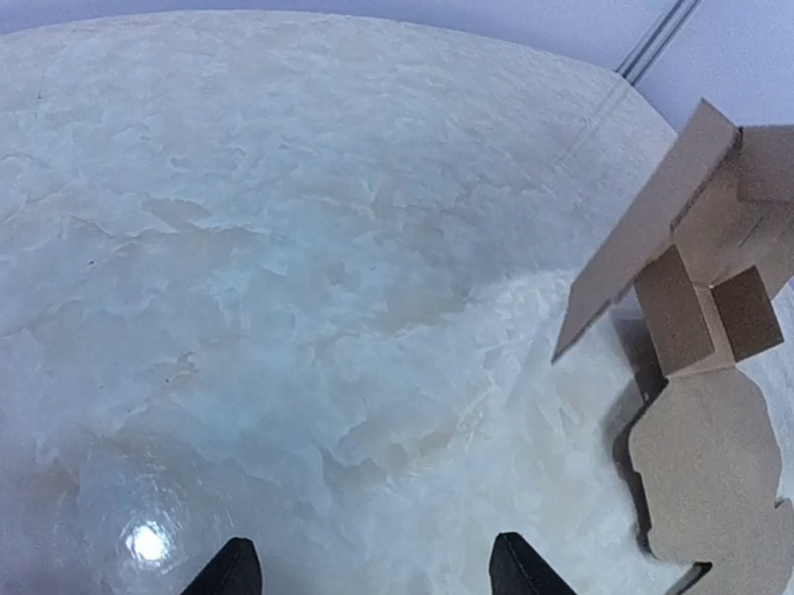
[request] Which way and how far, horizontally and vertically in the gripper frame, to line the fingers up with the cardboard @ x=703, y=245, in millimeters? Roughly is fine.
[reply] 184mm right / 32mm up
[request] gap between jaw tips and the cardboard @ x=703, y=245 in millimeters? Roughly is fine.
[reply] 238mm
